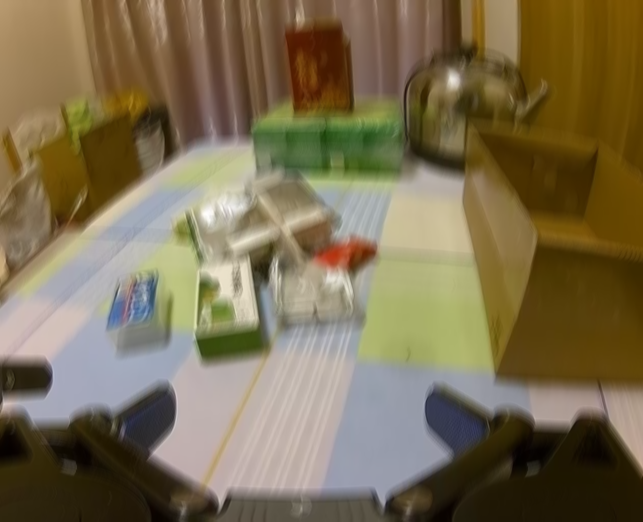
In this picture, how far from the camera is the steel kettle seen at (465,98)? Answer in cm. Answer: 58.2
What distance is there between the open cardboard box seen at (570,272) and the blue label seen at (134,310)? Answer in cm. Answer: 34.4
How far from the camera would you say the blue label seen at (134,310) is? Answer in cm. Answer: 31.4
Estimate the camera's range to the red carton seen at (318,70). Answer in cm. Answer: 59.1
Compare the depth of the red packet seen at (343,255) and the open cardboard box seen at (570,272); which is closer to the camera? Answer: open cardboard box
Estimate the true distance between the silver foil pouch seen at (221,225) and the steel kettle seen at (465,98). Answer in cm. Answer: 46.5
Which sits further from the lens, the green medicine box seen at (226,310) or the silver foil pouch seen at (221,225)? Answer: silver foil pouch
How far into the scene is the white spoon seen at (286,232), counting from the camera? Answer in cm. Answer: 41.0
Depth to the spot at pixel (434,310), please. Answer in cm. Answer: 34.4
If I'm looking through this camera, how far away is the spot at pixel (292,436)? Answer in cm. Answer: 24.1
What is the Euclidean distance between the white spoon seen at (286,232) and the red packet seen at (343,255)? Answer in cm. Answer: 6.9
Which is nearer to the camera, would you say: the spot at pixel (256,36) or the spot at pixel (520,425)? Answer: spot at pixel (520,425)
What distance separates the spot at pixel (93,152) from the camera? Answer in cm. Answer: 108.5
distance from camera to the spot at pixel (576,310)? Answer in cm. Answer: 20.7
